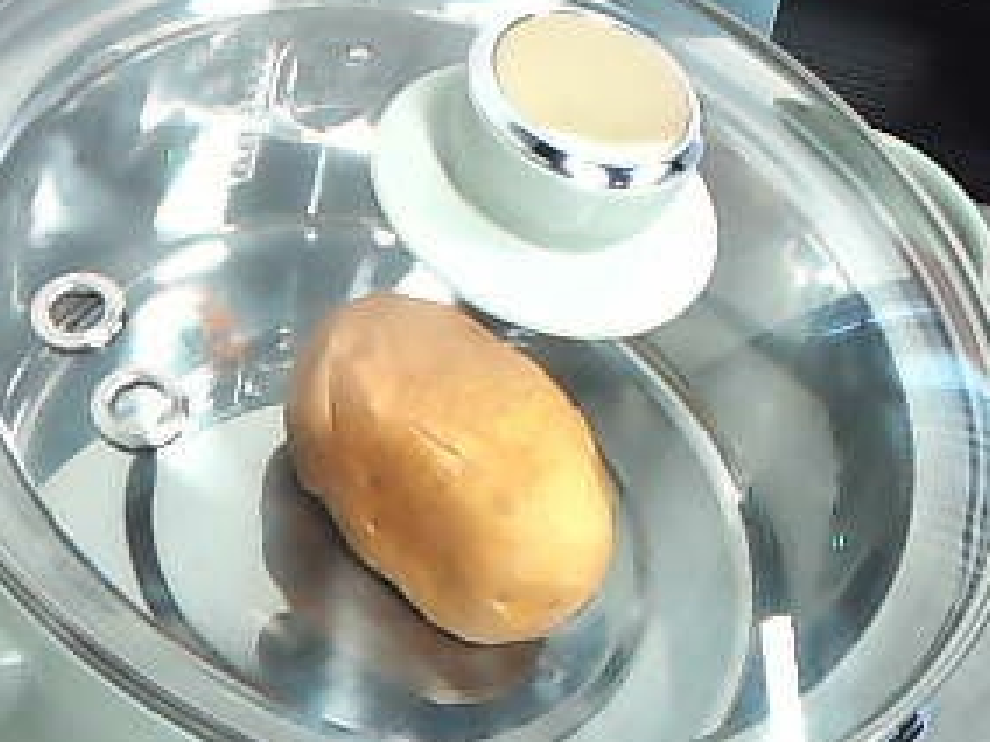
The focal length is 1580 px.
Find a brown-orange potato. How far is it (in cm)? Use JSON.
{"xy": [453, 460], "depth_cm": 35.8}
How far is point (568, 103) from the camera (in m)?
0.287
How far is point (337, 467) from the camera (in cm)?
37.3
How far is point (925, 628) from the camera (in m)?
0.332
